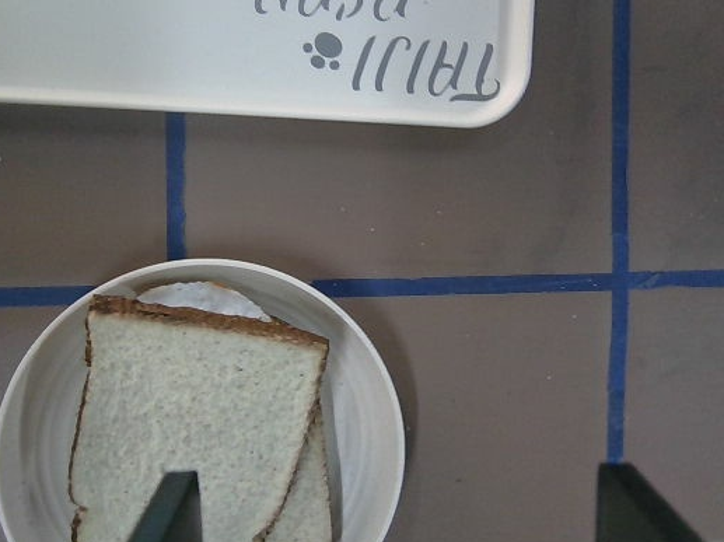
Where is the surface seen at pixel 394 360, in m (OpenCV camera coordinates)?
(0.018, 0.049, 0.359)

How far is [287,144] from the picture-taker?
340mm

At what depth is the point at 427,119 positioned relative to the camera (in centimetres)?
34.5

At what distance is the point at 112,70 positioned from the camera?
0.322 m

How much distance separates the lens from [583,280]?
1.209ft

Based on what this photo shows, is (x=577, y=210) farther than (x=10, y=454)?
Yes

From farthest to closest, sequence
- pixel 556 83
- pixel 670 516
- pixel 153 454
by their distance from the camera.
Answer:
pixel 556 83 > pixel 153 454 > pixel 670 516

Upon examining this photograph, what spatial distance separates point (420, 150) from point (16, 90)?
208 millimetres

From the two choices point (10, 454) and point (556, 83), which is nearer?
point (10, 454)

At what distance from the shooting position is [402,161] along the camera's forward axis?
0.349m

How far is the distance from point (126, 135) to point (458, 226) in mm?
181

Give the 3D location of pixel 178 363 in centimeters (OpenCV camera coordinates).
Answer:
(-8.2, 4.1, 29.2)

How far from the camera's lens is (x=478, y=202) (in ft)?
1.170

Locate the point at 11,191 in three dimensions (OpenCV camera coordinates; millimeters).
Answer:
(-176, -40, 323)

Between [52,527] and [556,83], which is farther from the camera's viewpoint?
[556,83]

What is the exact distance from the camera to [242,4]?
32.8cm

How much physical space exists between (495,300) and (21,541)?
268mm

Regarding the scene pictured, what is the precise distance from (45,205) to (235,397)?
13.9 cm

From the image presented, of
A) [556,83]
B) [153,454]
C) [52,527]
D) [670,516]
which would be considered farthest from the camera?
[556,83]

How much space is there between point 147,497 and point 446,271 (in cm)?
18.8

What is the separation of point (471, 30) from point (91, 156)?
0.209m

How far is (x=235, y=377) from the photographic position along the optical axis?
0.299m

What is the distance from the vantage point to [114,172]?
0.329 metres
